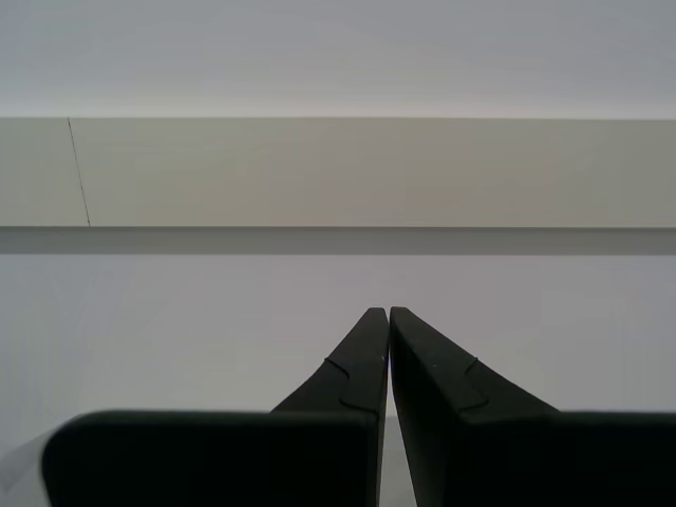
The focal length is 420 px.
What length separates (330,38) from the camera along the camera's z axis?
40.9cm

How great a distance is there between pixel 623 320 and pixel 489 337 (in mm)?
169

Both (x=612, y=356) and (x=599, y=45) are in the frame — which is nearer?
(x=599, y=45)

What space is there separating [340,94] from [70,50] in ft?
0.912

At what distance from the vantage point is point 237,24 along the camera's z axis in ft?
1.334

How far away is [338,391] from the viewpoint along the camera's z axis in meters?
0.063

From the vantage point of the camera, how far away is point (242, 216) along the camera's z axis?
17.81 inches

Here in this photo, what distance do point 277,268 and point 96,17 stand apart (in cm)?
31.7

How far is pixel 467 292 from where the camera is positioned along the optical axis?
513mm

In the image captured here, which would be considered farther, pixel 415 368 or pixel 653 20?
pixel 653 20

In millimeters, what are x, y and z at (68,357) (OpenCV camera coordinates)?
(-367, 133, 542)

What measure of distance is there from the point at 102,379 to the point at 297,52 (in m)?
0.480

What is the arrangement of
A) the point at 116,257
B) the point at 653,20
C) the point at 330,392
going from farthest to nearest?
the point at 116,257
the point at 653,20
the point at 330,392

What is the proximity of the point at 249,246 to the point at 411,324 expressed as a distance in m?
0.433

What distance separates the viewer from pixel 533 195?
0.438 meters

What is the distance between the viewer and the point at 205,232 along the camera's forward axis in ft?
1.640

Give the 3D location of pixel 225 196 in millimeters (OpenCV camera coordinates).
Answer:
(-130, -65, 445)

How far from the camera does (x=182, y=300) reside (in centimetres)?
52.1

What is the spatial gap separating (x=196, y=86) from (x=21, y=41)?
177 millimetres

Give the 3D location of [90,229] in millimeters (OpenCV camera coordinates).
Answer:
(-311, -33, 500)

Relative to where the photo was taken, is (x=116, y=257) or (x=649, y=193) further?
(x=116, y=257)

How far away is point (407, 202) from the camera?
1.452 feet

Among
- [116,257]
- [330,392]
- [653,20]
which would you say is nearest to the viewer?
[330,392]
